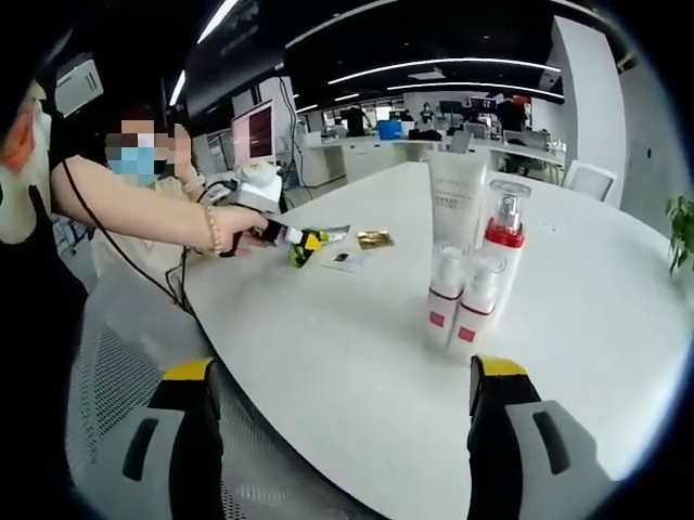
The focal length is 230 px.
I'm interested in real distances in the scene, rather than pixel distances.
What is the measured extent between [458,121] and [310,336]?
591.9cm

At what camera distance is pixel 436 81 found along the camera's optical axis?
13.246 feet

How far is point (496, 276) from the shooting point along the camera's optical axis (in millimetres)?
141

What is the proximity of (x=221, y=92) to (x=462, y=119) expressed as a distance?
5.558 metres

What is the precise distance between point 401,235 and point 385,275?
0.435 feet

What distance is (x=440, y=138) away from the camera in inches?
84.25

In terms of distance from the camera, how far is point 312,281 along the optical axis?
1.215ft

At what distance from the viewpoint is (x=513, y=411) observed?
0.049m

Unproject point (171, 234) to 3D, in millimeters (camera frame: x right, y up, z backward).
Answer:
(-215, 34, -228)

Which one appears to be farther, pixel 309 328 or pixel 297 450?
pixel 309 328

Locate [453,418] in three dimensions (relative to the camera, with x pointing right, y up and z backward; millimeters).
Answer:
(100, -143, -154)

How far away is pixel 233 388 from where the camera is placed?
0.731ft

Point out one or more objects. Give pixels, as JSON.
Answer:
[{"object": "beaded bracelet", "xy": [214, 230]}, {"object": "thin black cable", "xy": [117, 247]}]

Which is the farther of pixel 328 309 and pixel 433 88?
pixel 433 88

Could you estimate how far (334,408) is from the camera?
0.618 feet

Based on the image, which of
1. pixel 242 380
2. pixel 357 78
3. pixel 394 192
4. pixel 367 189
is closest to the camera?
pixel 242 380

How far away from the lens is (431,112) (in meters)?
4.484

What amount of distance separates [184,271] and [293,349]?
41.8 centimetres
